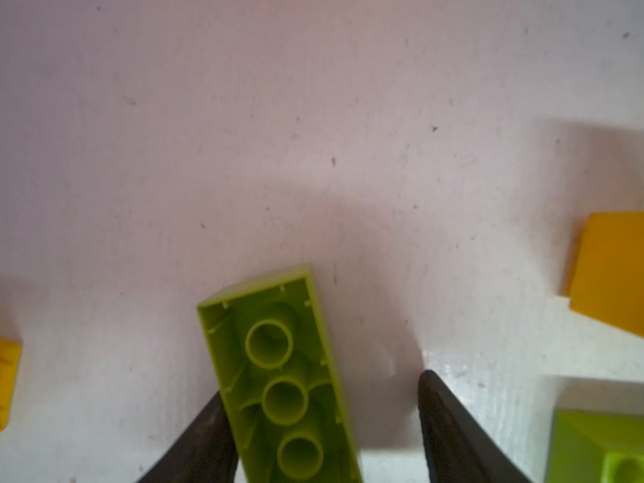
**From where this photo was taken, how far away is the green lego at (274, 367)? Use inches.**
2.9 in.

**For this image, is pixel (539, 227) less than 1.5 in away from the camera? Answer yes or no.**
no

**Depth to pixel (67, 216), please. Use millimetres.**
Depth: 96 mm.

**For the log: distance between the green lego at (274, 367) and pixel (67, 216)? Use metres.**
Best guess: 0.088 m.

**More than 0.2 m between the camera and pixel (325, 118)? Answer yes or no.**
no

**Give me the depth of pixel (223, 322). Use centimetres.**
Its depth is about 7.7 cm.

